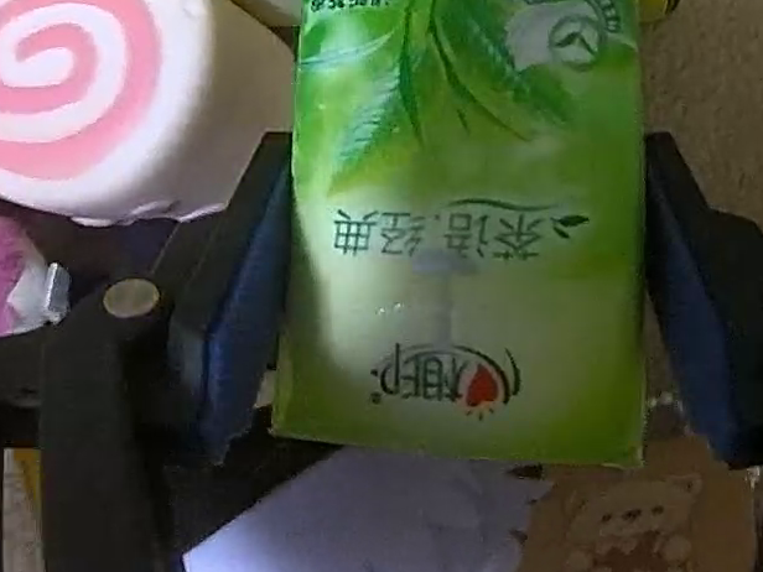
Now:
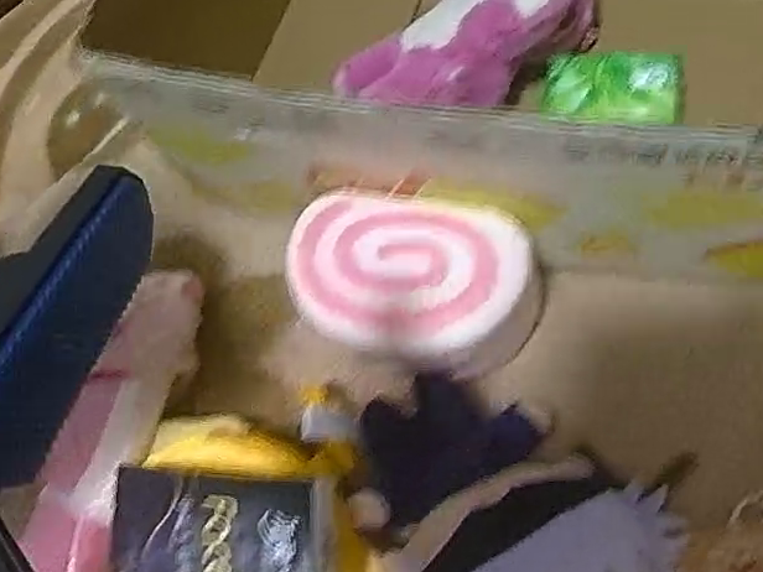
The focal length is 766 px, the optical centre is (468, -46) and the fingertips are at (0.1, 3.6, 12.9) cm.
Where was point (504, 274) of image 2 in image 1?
[171, 62]
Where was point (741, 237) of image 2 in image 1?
out of view
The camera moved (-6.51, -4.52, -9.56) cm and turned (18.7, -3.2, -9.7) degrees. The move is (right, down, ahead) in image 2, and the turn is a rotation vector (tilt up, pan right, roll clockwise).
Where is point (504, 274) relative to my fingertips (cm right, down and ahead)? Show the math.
Same point in image 1: (171, 62)
Lens distortion: large, but it mostly cancels out here
Corrected for the turn = (171, 62) rotated by (-18.7, 3.2, 9.7) degrees = (157, 278)
Shift in x = 157 - 504 = -347 px
Pixels from centre = 157 - 468 = -311 px
Depth = (focal length * move right - pixels from centre * move ahead) / shift = (766 * (-6.51) - (-311) * (-9.56)) / (-347) = (-4986.66 - 2973.16) / (-347) = -7959.82 / (-347) = 22.9 cm
Right of the camera: about 1.2 cm
Down from the camera: about 10.2 cm
From the fingertips = (right, down, depth) - fingertips = (1.2, 10.2, 22.9) - (0.1, 3.6, 12.9) = (1.1, 6.6, 10.0) cm
Is that point where the fingertips would close? no
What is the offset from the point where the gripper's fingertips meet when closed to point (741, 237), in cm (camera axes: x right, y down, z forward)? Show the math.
Same point in image 1: out of view, so can't triangulate
Depth by eye: about 22.0 cm
Right of the camera: about 8.7 cm
Down from the camera: about 9.0 cm
From the fingertips = (right, down, depth) - fingertips = (8.7, 9.0, 22.0) - (0.1, 3.6, 12.9) = (8.6, 5.4, 9.1) cm
Is that point where the fingertips would close? no
